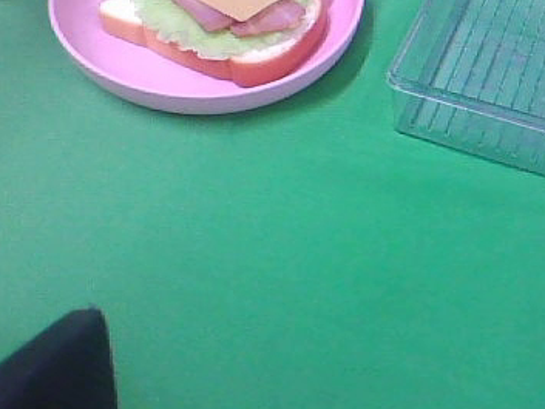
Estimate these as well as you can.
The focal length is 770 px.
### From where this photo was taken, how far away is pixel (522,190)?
17.2 in

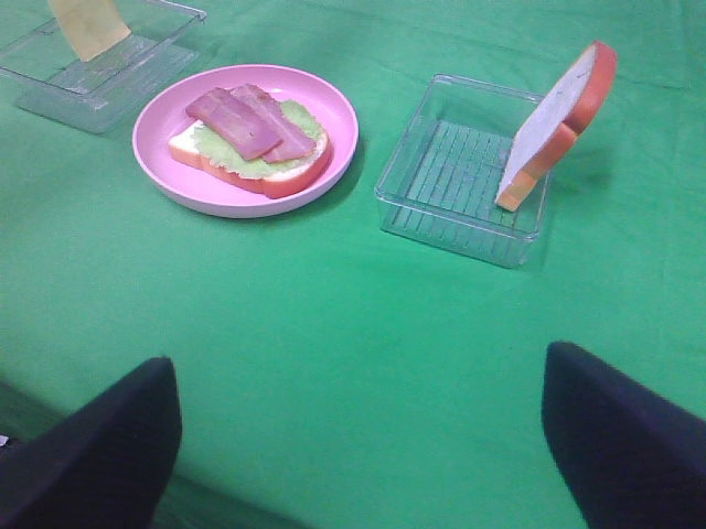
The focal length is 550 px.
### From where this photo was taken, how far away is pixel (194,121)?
21.5 in

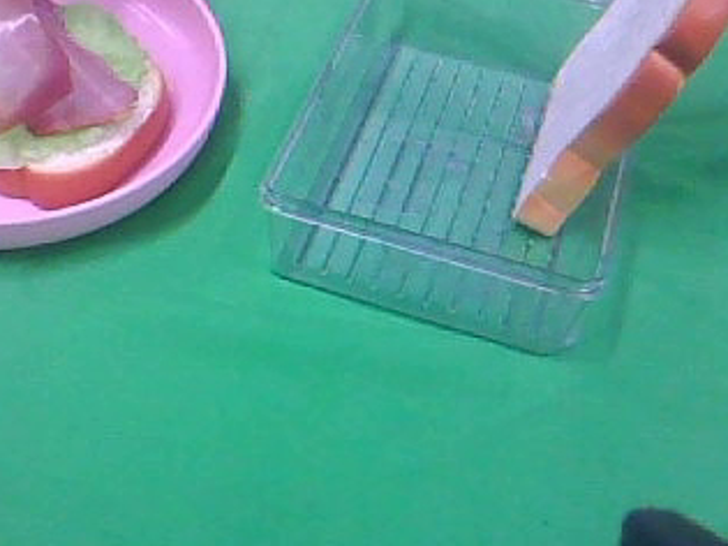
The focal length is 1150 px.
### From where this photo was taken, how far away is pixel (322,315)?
18.3 in

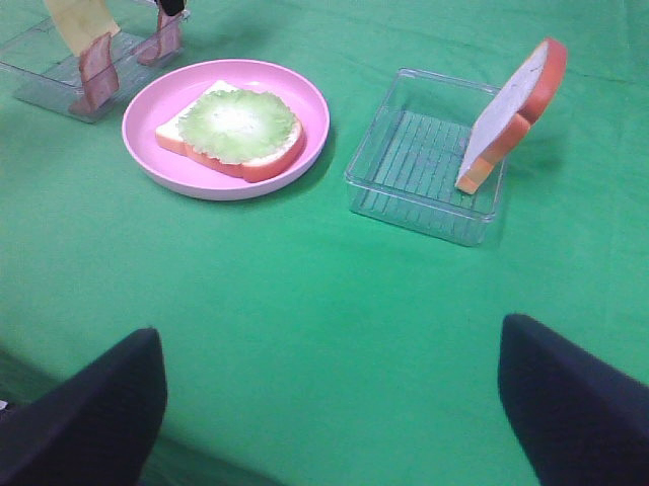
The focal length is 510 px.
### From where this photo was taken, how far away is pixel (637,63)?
26.3 in

